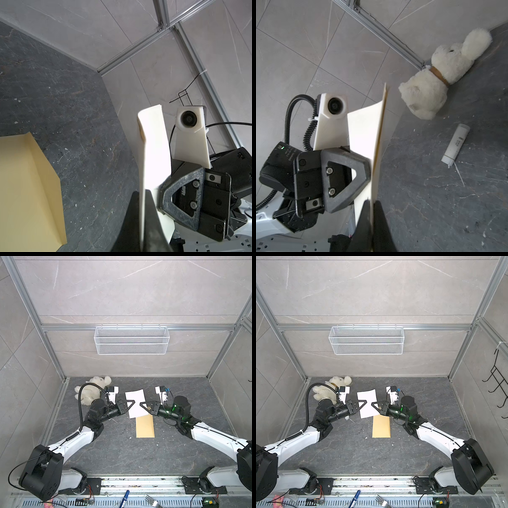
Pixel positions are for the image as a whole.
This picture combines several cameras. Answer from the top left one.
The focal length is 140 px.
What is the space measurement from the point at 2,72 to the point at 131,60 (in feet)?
1.924

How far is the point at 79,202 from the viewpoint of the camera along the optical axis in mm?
370

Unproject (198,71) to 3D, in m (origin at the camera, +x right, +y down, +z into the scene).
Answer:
(0.349, -0.245, 0.636)

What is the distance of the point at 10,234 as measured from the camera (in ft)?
0.809

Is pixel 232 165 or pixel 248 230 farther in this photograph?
pixel 248 230

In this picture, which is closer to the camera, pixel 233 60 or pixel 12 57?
pixel 12 57

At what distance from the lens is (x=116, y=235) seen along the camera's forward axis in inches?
16.82

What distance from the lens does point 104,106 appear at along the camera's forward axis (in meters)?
0.686

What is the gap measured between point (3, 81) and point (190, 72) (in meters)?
0.689

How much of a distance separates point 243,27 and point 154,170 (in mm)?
815

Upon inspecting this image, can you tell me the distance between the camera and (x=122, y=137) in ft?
2.350

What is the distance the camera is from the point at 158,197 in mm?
119

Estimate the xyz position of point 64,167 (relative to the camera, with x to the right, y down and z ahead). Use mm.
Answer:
(-148, 94, 371)

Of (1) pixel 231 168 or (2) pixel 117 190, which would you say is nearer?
(1) pixel 231 168

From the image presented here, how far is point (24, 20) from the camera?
430 millimetres

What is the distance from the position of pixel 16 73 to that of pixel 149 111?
38.4 centimetres

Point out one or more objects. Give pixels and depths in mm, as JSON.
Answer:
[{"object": "envelope", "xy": [1, 178], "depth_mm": 264}, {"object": "letter", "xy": [155, 153], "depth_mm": 121}]

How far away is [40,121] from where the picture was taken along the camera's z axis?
0.365 meters
